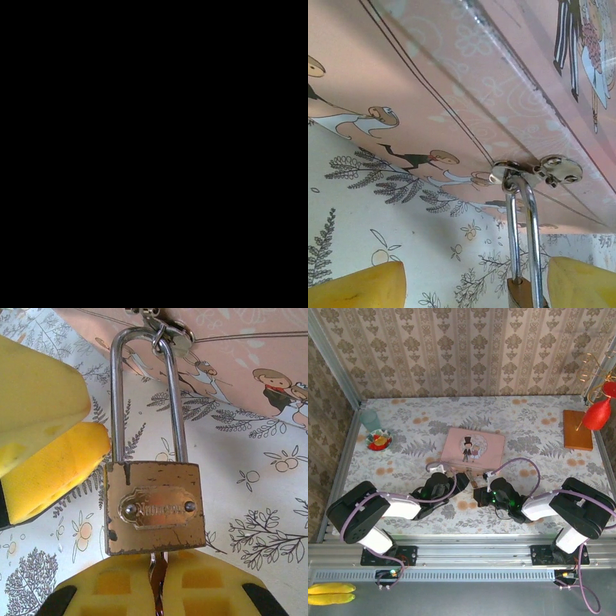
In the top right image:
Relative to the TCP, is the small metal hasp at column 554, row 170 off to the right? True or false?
True

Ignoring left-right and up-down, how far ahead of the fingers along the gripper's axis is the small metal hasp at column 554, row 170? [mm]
24 mm

